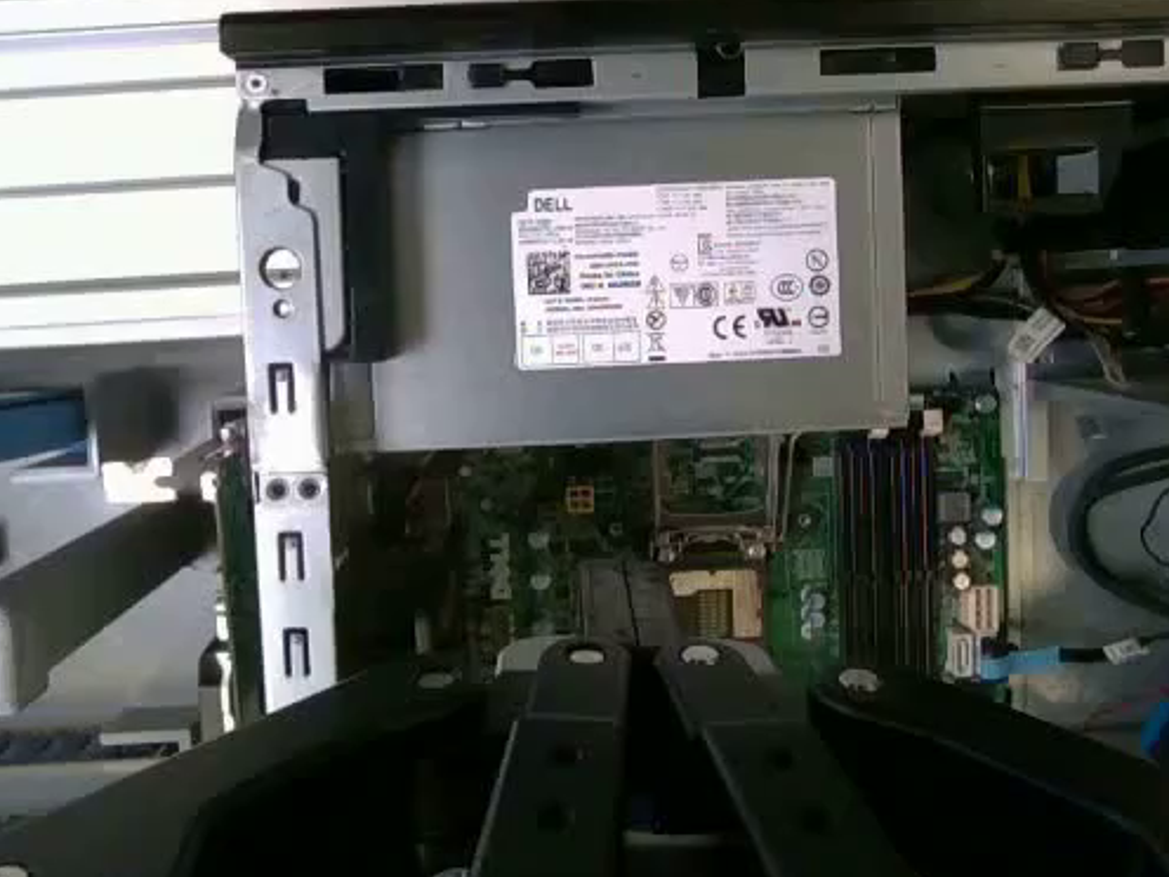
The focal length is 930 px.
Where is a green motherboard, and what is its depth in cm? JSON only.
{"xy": [512, 515], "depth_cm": 36.9}
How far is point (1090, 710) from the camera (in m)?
0.392
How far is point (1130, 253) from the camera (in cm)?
28.6
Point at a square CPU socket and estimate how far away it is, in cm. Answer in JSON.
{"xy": [708, 548], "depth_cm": 37.1}
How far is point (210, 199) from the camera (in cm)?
37.4
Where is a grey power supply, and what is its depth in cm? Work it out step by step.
Pixel: (639, 279)
Edges: (393, 285), (902, 259)
Apparent span = √((902 - 393)² + (285 - 259)²) = 510 px
True span ≈ 12.2 cm
Depth = focal length · true span / apparent span = 930 · 12.2 / 510 = 22.2 cm
